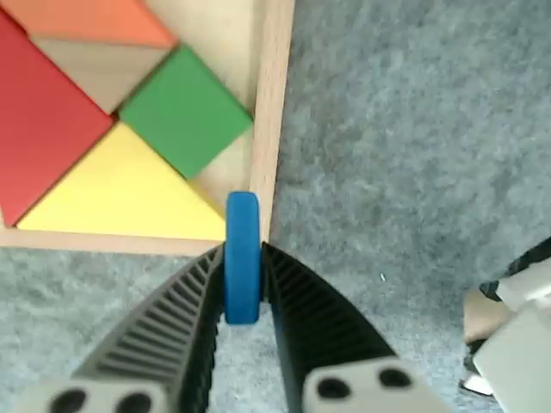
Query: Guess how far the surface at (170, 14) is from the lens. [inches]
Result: It's about 5.2 in away.
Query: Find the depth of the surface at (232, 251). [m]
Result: Around 0.111 m.
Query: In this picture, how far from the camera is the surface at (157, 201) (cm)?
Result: Looks like 15.9 cm.
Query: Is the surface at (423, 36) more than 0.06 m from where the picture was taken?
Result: yes
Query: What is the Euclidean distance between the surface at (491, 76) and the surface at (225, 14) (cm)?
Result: ~10.3 cm
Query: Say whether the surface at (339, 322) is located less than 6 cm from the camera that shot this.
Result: no
